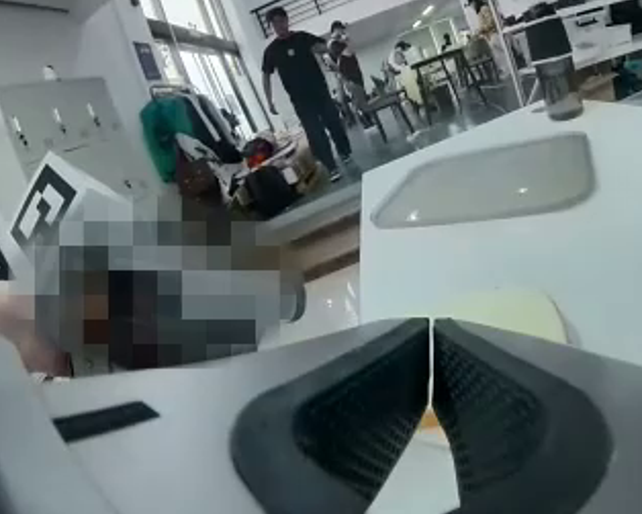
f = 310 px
What's the distance from my viewpoint to the spot at pixel <262, 209>? No need to be exact. Say it as you would aloud.
two hundred seventy-six centimetres
What's the distance from my viewpoint to the spot at pixel <614, 326>? No need to be exact. Say it as you would aloud.
sixteen centimetres
What's the distance from my viewpoint to the spot at pixel <510, 291>? No need to be exact. Say it as you would aloud.
twenty-two centimetres
